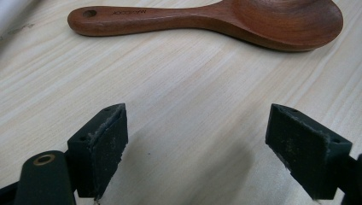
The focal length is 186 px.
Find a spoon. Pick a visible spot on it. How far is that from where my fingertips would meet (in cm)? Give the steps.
Where the fingertips would meet: at (196, 114), depth ≈ 11.4 cm
Spoon: at (213, 21), depth ≈ 14.3 cm
Ahead = object depth - fingertip depth = 14.3 - 11.4 = 2.9 cm
Right of the fingertips ≈ 1.6 cm
Down from the fingertips ≈ -7.0 cm
Straight-line distance = sqrt(ahead^2 + right^2 + down^2) = sqrt(2.9^2 + 1.6^2 + (-7.0)^2) = 7.7 cm
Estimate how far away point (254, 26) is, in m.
0.14
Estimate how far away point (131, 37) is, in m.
0.14
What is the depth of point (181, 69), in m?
0.14
